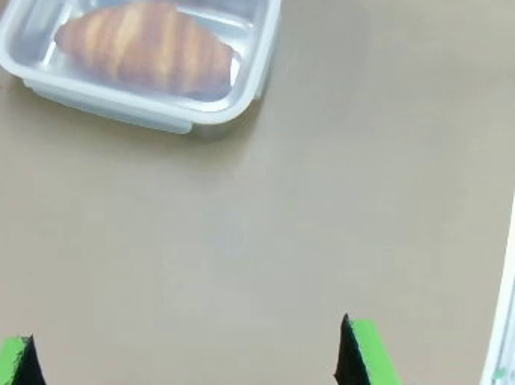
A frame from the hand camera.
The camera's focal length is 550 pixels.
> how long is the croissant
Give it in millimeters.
135 mm.
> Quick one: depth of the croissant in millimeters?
391 mm.
